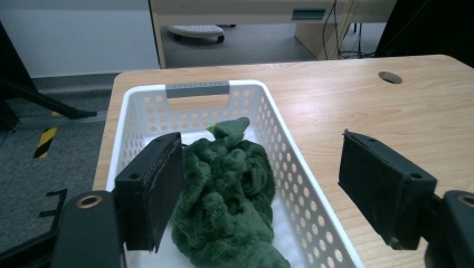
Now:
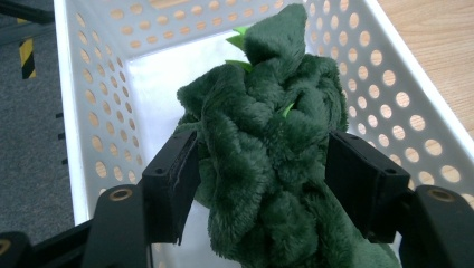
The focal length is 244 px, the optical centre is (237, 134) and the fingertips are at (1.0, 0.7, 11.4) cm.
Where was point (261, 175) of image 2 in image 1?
[205, 176]
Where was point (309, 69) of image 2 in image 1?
[245, 146]
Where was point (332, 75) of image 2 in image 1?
[263, 155]
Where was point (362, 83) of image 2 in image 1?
[285, 172]
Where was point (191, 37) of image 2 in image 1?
[188, 130]
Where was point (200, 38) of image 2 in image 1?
[193, 132]
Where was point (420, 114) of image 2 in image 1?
[307, 187]
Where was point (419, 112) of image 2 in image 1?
[306, 185]
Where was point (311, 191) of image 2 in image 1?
[233, 200]
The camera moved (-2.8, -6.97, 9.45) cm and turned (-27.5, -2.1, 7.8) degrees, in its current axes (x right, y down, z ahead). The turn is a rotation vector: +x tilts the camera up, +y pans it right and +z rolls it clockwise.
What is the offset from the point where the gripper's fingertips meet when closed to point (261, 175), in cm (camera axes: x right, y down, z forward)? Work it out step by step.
Same point in image 1: (205, 176)
Lens distortion: small
Without the rotation = (205, 176) rotated by (27.5, 2.1, -7.8) degrees = (211, 60)
Parallax in y = 60 - 175 = -115 px
Pixels from centre = 60 - 134 = -74 px
Depth = (focal length × move down - pixels from centre × move ahead) / parallax = (244 × (-6.97) - (-74) × 9.45) / (-115) = (-1700.68 - (-699.3)) / (-115) = -1001.38 / (-115) = 8.7 cm
Right of the camera = (x - centre x) × depth / focal length = (261 - 237) × 8.7 / 244 = 0.9 cm
Down from the camera = (y - centre y) × depth / focal length = (175 - 134) × 8.7 / 244 = 1.5 cm
From the fingertips = (right, down, depth) - fingertips = (0.9, 1.5, 8.7) - (1.0, 0.7, 11.4) = (-0.1, 0.8, -2.7) cm
Is that point where the fingertips would close? maybe
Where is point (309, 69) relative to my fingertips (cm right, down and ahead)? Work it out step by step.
Same point in image 1: (245, 146)
Lens distortion: small
Without the rotation = (245, 146) rotated by (27.5, 2.1, -7.8) degrees = (248, 20)
Parallax in x = 248 - 309 = -61 px
Pixels from centre = 248 - 237 = 11 px
Depth = (focal length × move right - pixels from centre × move ahead) / parallax = (244 × (-2.8) - 11 × 9.45) / (-61) = (-683.2 - 103.95) / (-61) = -787.15 / (-61) = 12.9 cm
Right of the camera = (x - centre x) × depth / focal length = (309 - 237) × 12.9 / 244 = 3.8 cm
Down from the camera = (y - centre y) × depth / focal length = (69 - 134) × 12.9 / 244 = -3.4 cm
From the fingertips = (right, down, depth) - fingertips = (3.8, -3.4, 12.9) - (1.0, 0.7, 11.4) = (2.8, -4.1, 1.5) cm
Is that point where the fingertips would close? no
